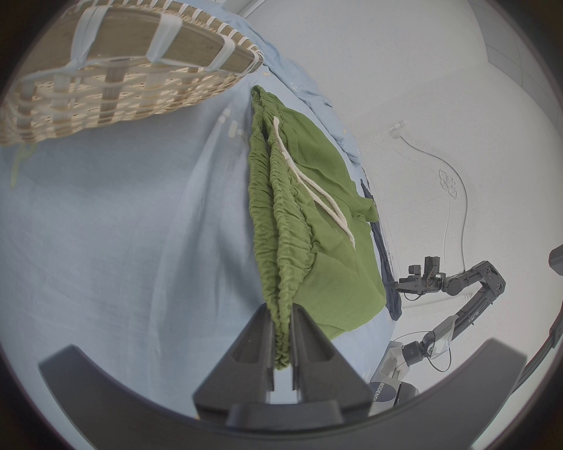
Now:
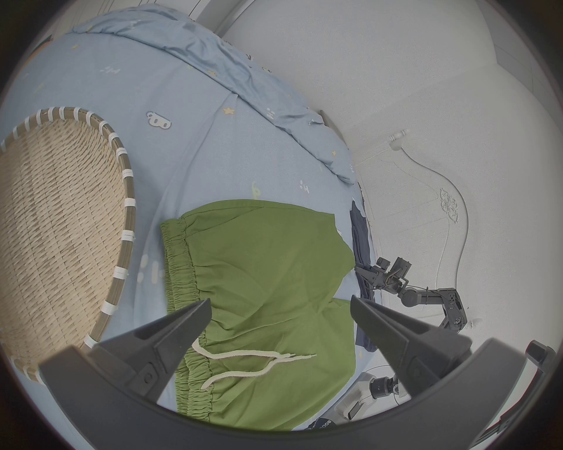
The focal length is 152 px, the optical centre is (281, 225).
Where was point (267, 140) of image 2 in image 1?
[296, 103]
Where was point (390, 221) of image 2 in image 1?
[395, 201]
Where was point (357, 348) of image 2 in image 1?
[385, 308]
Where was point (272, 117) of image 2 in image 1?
[295, 89]
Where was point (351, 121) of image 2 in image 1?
[352, 115]
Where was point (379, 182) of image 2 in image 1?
[382, 166]
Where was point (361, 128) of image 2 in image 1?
[361, 121]
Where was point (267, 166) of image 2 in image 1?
hidden
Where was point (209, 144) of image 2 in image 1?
[260, 84]
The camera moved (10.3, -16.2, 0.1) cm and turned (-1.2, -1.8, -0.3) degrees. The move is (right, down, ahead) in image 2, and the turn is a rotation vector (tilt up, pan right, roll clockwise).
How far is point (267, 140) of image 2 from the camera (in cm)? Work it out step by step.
In image 1: (296, 103)
Lens distortion: too large to triangulate
Depth ≈ 40.3 cm
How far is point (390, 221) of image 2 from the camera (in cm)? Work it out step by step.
In image 1: (395, 201)
Lens distortion: too large to triangulate
Depth ≈ 88.2 cm
